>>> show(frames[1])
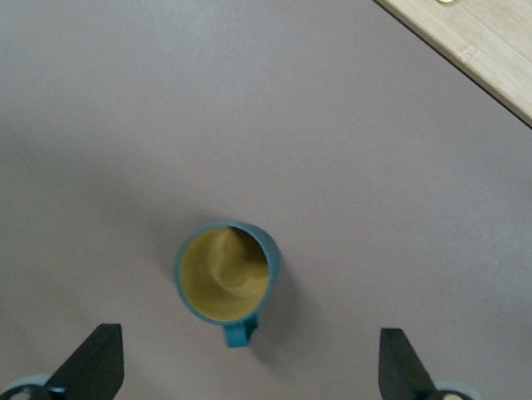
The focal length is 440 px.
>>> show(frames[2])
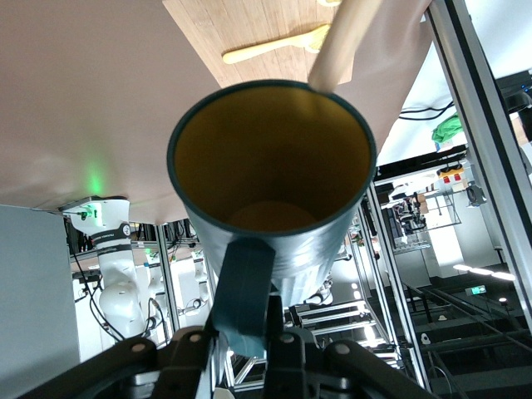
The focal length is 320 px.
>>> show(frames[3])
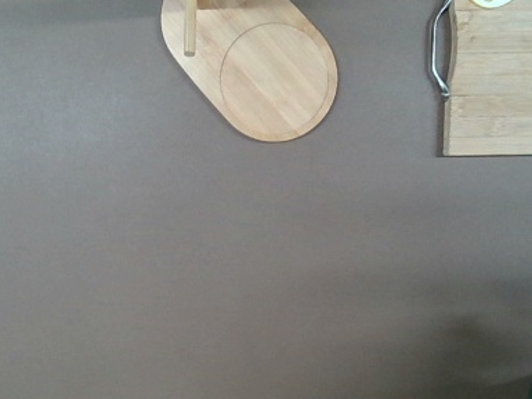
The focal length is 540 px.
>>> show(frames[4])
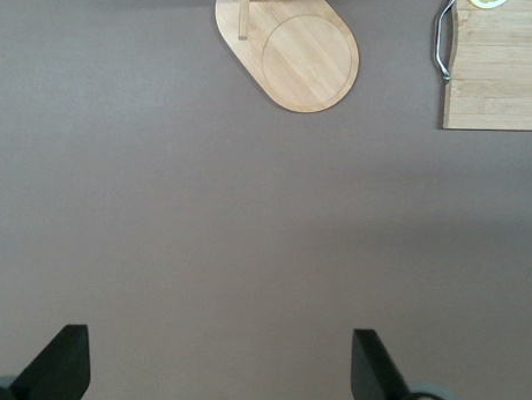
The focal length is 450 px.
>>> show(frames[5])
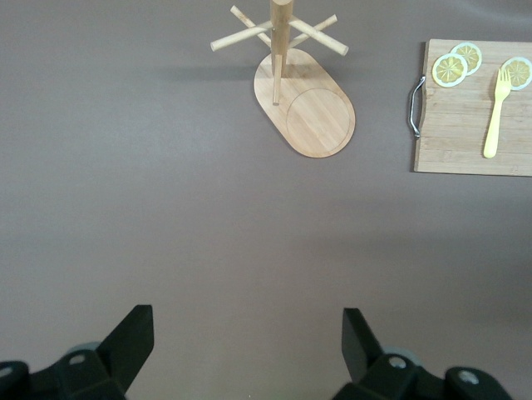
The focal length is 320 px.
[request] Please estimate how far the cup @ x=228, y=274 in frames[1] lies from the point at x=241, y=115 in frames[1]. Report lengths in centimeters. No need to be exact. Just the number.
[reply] 16
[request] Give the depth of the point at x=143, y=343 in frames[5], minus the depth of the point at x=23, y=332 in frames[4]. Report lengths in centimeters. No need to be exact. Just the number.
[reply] -52
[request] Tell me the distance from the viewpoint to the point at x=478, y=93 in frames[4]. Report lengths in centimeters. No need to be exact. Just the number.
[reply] 60
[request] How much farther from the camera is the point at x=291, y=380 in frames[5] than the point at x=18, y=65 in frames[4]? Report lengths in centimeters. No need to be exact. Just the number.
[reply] 9
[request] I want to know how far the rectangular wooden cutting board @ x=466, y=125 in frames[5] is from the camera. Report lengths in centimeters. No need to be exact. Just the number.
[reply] 59
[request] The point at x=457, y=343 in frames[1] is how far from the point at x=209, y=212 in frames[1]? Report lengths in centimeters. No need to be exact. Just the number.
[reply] 28
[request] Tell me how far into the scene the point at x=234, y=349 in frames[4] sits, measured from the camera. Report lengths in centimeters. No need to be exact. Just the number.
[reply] 67
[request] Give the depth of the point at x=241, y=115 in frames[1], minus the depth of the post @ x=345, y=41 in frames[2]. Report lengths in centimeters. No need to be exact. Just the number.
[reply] 35
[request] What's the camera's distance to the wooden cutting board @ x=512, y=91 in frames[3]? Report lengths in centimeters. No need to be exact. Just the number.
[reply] 61
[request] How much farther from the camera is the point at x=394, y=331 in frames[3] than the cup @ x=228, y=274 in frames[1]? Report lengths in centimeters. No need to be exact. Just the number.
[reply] 21
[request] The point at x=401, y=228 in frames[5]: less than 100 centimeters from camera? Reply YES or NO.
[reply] YES.
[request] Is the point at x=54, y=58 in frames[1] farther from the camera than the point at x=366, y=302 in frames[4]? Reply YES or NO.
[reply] NO.
